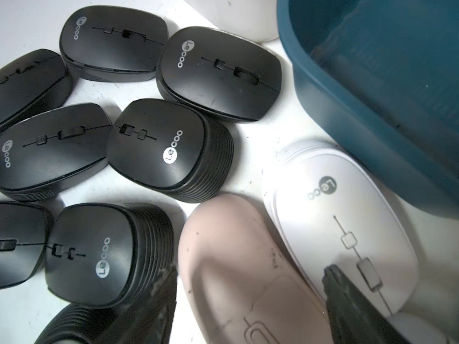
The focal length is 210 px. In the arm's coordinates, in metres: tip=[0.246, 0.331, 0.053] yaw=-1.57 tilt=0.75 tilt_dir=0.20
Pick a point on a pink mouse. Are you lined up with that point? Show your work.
Pink mouse: at (240, 263)
Spot straight below the gripper: (254, 272)
Gap right in the image: about -0.007 m
Gap up in the image: about 0.004 m
Image right, in the arm's axes = (cos(yaw), sin(yaw)) = (cos(-1.57), sin(-1.57)) = (0.001, -1.000)
Image up, in the arm's axes = (-sin(yaw), cos(yaw)) = (1.000, 0.001)
Move = gap right * image right + gap up * image up = -0.007 * (0.001, -1.000) + 0.004 * (1.000, 0.001) = (0.004, 0.007) m
Goal = tip + move = (0.246, 0.331) + (0.004, 0.007) = (0.250, 0.338) m
Length of the move = sqrt(0.004^2 + 0.007^2) = 0.008 m
Lined up (within 0.02 m)? 0.008 < 0.02, so yes
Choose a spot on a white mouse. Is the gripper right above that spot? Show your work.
White mouse: at (340, 219)
Spot straight below the gripper: (254, 272)
Gap right in the image: about 0.044 m
Gap up in the image: about 0.024 m
Image right, in the arm's axes = (cos(yaw), sin(yaw)) = (cos(-1.57), sin(-1.57)) = (0.001, -1.000)
Image up, in the arm's axes = (-sin(yaw), cos(yaw)) = (1.000, 0.001)
Move = gap right * image right + gap up * image up = 0.044 * (0.001, -1.000) + 0.024 * (1.000, 0.001) = (0.024, -0.044) m
Goal = tip + move = (0.246, 0.331) + (0.024, -0.044) = (0.270, 0.287) m
Length of the move = sqrt(0.024^2 + (-0.044)^2) = 0.050 m
Lined up (within 0.02 m)? 0.050 >= 0.02, so no
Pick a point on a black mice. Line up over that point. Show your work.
Black mice: at (218, 74)
Spot straight below the gripper: (254, 272)
Gap right in the image: about -0.025 m
Gap up in the image: about 0.110 m
Image right, in the arm's axes = (cos(yaw), sin(yaw)) = (cos(-1.57), sin(-1.57)) = (0.001, -1.000)
Image up, in the arm's axes = (-sin(yaw), cos(yaw)) = (1.000, 0.001)
Move = gap right * image right + gap up * image up = -0.025 * (0.001, -1.000) + 0.110 * (1.000, 0.001) = (0.110, 0.025) m
Goal = tip + move = (0.246, 0.331) + (0.110, 0.025) = (0.356, 0.356) m
Length of the move = sqrt(0.110^2 + 0.025^2) = 0.113 m
Already lined up (within 0.02 m)? 0.113 >= 0.02, so no
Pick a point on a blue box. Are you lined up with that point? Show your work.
Blue box: at (340, 98)
Spot straight below the gripper: (254, 272)
Gap right in the image: about 0.039 m
Gap up in the image: about 0.066 m
Image right, in the arm's axes = (cos(yaw), sin(yaw)) = (cos(-1.57), sin(-1.57)) = (0.001, -1.000)
Image up, in the arm's axes = (-sin(yaw), cos(yaw)) = (1.000, 0.001)
Move = gap right * image right + gap up * image up = 0.039 * (0.001, -1.000) + 0.066 * (1.000, 0.001) = (0.066, -0.039) m
Goal = tip + move = (0.246, 0.331) + (0.066, -0.039) = (0.312, 0.292) m
Length of the move = sqrt(0.066^2 + (-0.039)^2) = 0.077 m
Lined up (within 0.02 m)? 0.077 >= 0.02, so no
